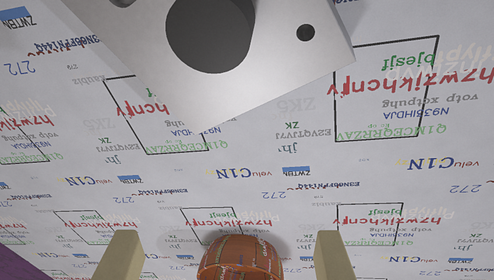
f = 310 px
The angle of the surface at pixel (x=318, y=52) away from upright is 90 deg.
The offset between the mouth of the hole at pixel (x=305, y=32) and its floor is 0.5in.
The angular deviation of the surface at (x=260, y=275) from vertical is 20 deg.
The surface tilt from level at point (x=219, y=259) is 89 deg.
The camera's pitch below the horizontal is 45 deg.
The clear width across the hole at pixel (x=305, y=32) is 0.4in.
